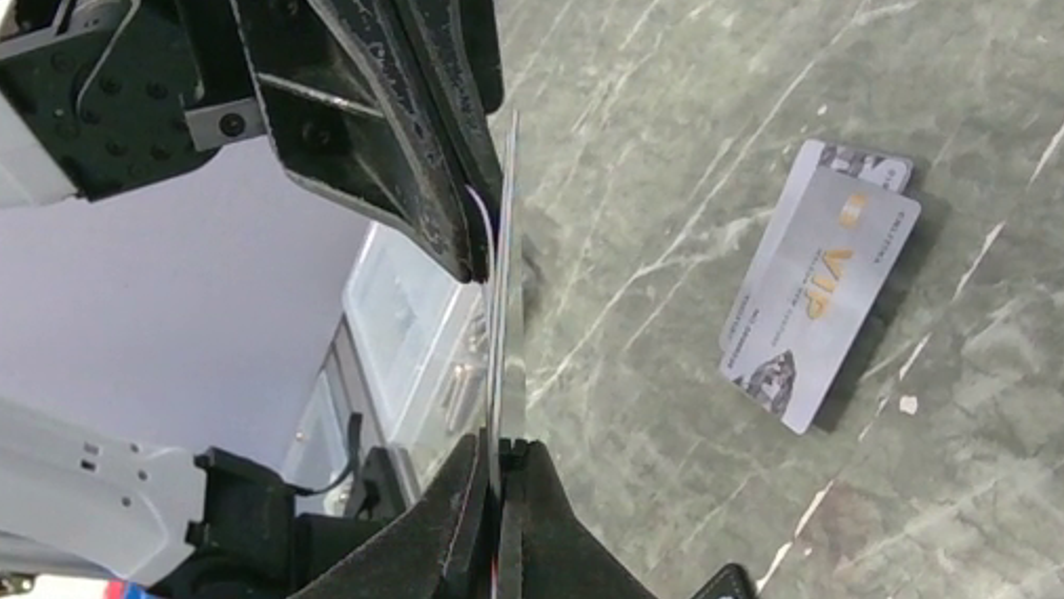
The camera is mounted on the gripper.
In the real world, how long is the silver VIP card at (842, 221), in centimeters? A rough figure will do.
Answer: 8 centimeters
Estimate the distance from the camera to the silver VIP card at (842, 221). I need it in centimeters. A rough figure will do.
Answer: 32 centimeters
